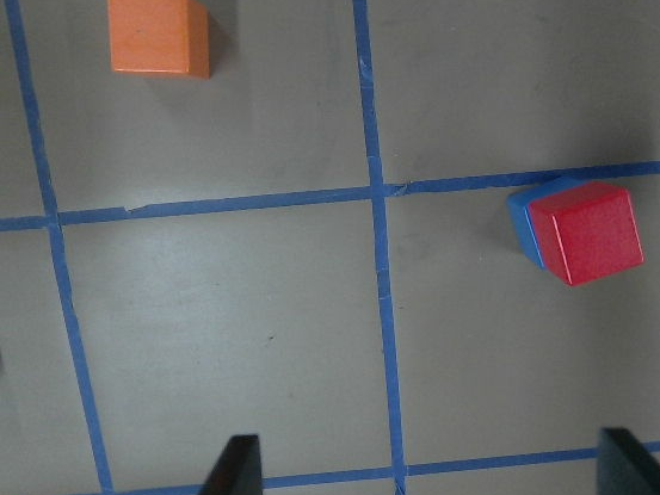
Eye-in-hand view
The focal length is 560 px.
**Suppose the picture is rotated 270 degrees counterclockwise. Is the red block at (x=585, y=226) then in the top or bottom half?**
bottom

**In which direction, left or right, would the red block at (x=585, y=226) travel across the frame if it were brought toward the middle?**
left

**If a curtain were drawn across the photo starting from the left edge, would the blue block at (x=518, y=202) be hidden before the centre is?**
no

